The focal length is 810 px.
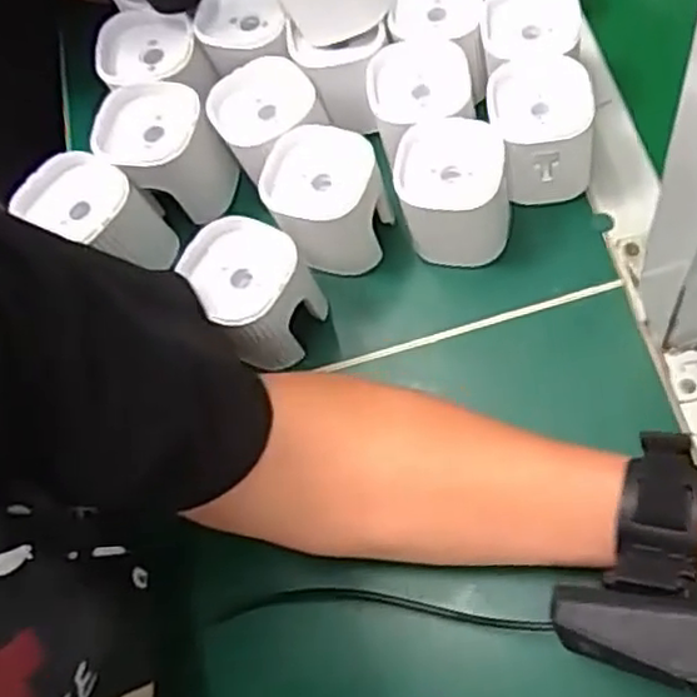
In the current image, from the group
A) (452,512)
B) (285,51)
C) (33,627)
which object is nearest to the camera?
(33,627)

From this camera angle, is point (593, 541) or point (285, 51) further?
point (285, 51)

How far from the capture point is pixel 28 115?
59.4 cm

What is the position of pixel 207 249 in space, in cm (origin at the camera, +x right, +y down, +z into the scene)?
(-6.8, -5.0, 42.6)

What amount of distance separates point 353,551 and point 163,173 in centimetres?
22.8

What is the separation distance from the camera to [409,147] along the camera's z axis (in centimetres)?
42.0

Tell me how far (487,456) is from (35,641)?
17.3 cm

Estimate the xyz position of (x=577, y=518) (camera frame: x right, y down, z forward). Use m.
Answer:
(0.096, 0.071, 0.328)

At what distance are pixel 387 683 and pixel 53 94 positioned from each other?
0.44m

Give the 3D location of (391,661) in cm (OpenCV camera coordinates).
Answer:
(2.3, 14.9, 39.6)

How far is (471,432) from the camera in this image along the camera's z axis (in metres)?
0.35

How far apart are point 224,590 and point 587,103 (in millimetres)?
303

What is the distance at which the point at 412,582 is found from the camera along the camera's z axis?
0.39 meters

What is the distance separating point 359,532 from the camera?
35.6 centimetres

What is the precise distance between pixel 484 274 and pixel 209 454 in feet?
0.64

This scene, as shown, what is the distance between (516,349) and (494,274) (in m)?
0.04

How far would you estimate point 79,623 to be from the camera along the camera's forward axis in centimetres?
30.0

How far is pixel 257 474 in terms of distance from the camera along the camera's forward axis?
35.8 centimetres

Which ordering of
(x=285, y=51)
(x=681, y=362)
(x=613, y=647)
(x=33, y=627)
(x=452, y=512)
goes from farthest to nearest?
(x=285, y=51) > (x=681, y=362) > (x=452, y=512) > (x=613, y=647) > (x=33, y=627)

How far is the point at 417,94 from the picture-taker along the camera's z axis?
1.447 feet

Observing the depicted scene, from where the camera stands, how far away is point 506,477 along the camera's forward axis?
1.109ft

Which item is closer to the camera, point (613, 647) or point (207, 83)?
point (613, 647)

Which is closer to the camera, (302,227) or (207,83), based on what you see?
(302,227)
